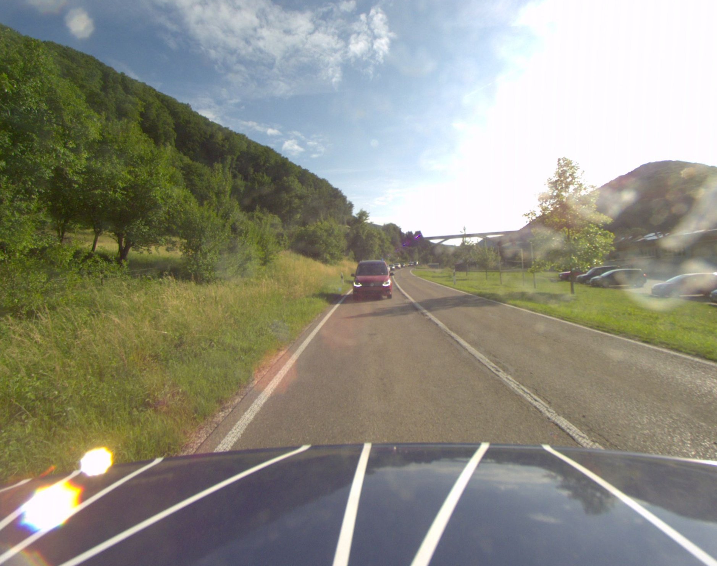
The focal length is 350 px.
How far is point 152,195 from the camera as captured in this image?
1279 centimetres

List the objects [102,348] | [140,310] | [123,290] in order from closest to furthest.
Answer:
[102,348], [140,310], [123,290]

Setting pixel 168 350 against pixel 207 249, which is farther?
pixel 207 249

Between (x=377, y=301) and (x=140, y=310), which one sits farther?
(x=377, y=301)

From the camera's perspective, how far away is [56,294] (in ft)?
24.5

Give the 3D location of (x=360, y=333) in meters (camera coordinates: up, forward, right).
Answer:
(-1.21, 8.42, 0.07)

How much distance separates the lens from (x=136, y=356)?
18.3 ft

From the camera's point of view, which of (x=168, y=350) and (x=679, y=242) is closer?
(x=168, y=350)

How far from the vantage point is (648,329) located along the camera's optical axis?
8663 mm

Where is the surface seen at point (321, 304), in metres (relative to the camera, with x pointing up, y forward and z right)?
(-0.86, 14.04, -1.47)

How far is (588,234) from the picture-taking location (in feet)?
60.5

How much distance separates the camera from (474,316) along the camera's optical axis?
10.3 metres

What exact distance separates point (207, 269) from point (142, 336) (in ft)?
26.5

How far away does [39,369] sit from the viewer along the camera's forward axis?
4.73 metres

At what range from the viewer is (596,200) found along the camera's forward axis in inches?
735

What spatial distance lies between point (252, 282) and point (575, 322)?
14.4m

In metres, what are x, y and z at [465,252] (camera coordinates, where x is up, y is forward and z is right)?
(4.36, 48.79, 15.26)

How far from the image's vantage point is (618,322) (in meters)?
9.96

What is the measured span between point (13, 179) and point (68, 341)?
24.8 ft

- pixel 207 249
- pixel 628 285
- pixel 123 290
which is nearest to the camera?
pixel 123 290

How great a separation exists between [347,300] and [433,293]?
4.84 meters

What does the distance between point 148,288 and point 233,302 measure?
2625mm

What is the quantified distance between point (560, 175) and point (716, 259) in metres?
34.3
